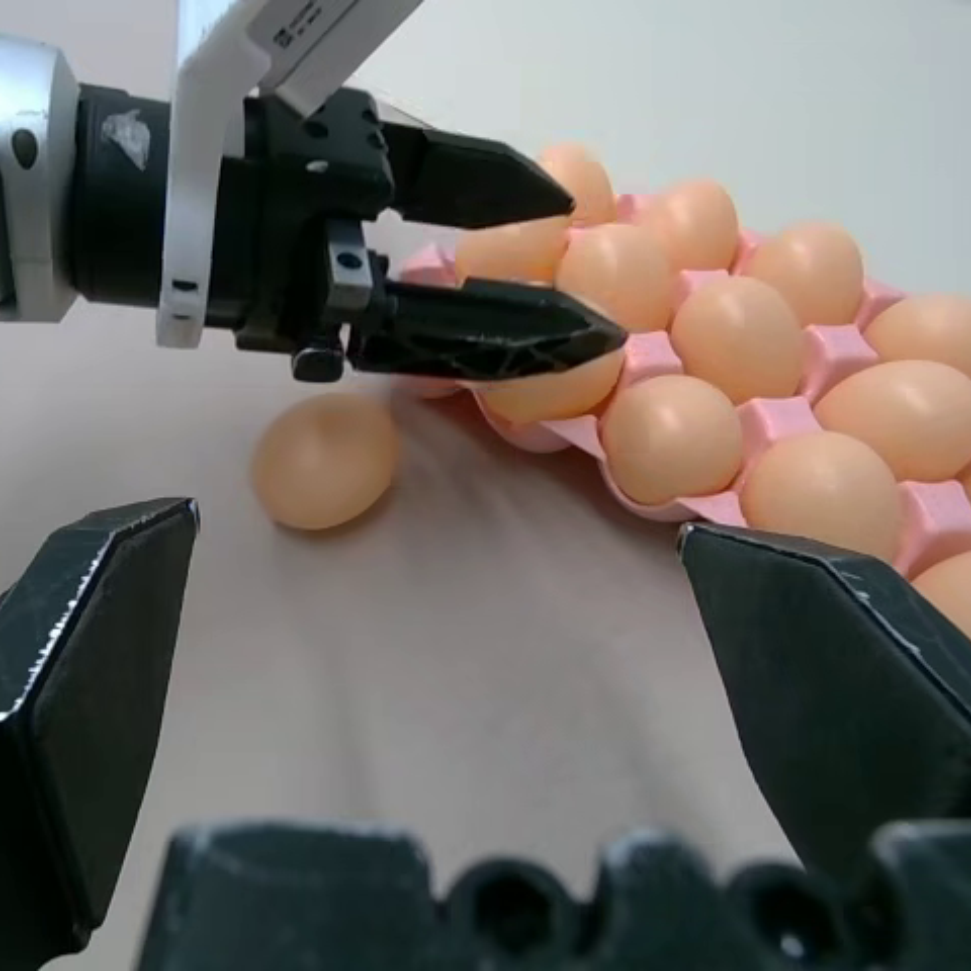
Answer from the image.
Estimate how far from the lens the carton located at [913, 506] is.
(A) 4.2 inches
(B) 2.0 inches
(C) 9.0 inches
(C) 9.0 inches
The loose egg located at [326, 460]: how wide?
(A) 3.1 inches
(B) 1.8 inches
(B) 1.8 inches
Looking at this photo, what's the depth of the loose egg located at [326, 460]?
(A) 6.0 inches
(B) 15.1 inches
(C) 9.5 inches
(C) 9.5 inches
